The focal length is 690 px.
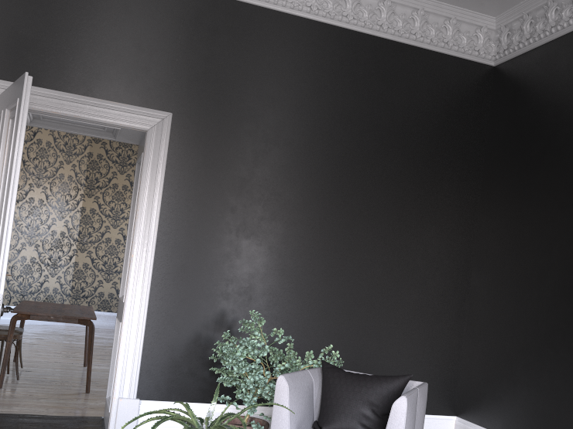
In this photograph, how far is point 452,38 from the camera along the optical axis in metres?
6.09

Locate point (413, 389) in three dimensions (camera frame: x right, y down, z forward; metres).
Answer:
(0.74, 1.03, 3.95)

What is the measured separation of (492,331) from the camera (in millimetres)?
5641

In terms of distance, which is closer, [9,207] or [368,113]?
[9,207]

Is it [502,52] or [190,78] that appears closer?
[190,78]

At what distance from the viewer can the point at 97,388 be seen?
23.8 ft

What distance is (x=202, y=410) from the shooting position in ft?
17.4

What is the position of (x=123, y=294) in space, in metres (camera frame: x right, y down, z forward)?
(-1.36, 0.67, 5.78)

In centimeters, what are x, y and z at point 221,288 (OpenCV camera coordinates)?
(-51, 59, 542)

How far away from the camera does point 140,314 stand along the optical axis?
5215 millimetres

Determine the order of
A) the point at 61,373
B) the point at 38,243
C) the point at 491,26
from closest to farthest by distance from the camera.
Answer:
1. the point at 491,26
2. the point at 61,373
3. the point at 38,243

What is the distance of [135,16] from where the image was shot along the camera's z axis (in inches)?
211

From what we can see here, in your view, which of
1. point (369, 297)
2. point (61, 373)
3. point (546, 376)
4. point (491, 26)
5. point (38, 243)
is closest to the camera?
point (546, 376)

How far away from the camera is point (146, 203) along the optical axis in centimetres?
529

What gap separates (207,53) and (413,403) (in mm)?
3176

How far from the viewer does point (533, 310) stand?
518 cm

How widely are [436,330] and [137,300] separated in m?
2.58

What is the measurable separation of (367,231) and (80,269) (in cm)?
934

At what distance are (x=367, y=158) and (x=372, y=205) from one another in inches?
15.6

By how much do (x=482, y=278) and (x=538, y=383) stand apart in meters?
1.18

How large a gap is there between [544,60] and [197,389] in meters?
3.84

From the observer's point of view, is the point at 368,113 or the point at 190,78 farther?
the point at 368,113

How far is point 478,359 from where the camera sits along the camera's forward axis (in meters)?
5.78
